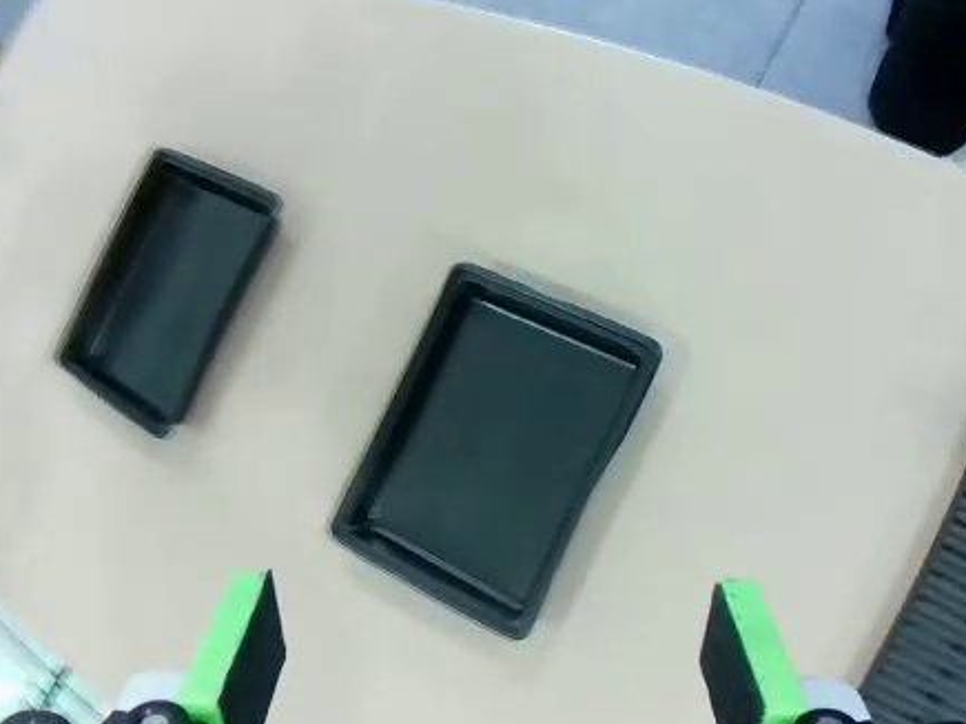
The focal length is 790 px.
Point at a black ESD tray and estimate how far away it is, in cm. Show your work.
Pixel: (521, 388)
Edge pixels: (425, 592), (562, 301)
Span in pixels = √((562 − 425)² + (592 − 301)²) = 322 px
Physical span ≈ 19.0 cm
Distance = focal length × physical span / span in pixels = 790 × 19.0 / 322 = 46.6 cm
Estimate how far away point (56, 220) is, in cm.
63.0
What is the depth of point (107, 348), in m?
0.587
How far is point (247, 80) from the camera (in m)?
0.595
